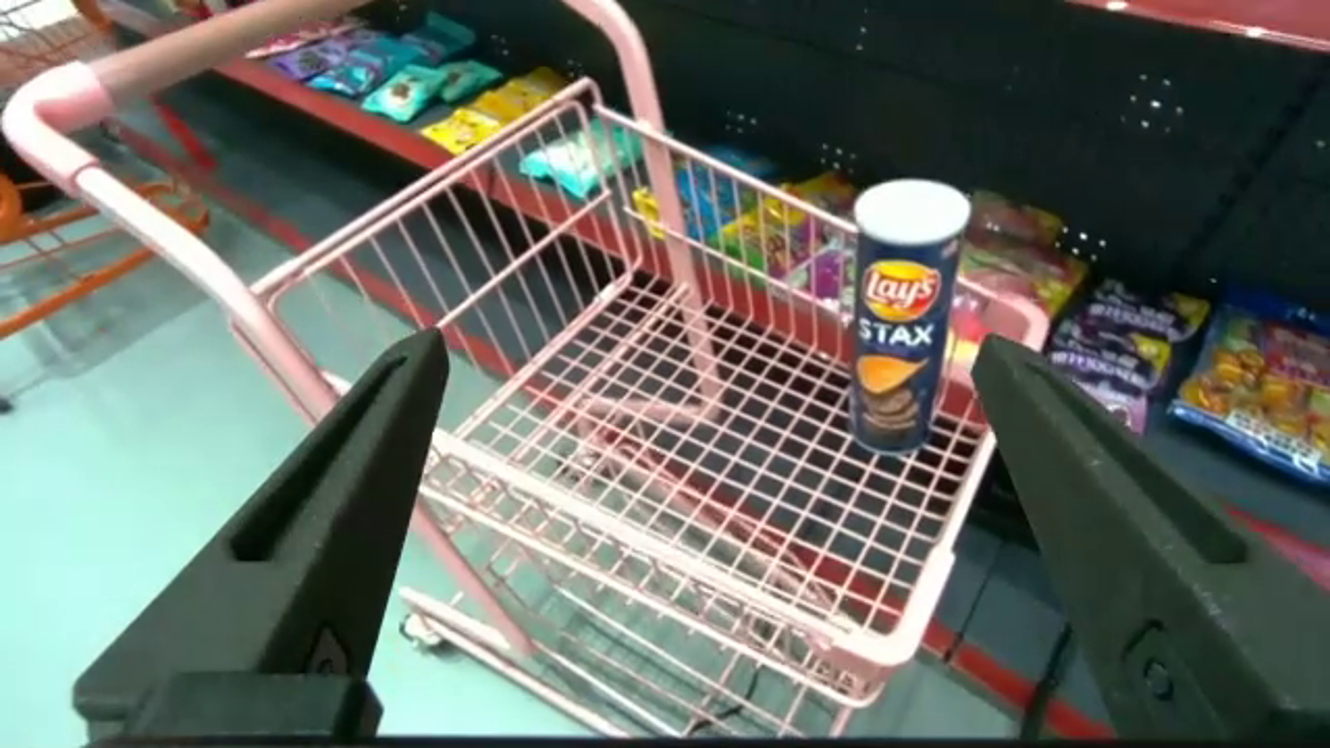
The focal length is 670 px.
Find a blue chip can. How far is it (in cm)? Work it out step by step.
Pixel: (902, 312)
Edge pixels: (855, 308), (949, 324)
Apparent size = √((949 − 855)² + (324 − 308)²) = 95 px
True size ≈ 6.4 cm
Distance = focal length × true size ÷ apparent size = 670 × 6.4 ÷ 95 = 45.1 cm
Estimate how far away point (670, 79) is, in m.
1.05
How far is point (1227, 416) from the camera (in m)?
0.64
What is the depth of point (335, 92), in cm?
118.8
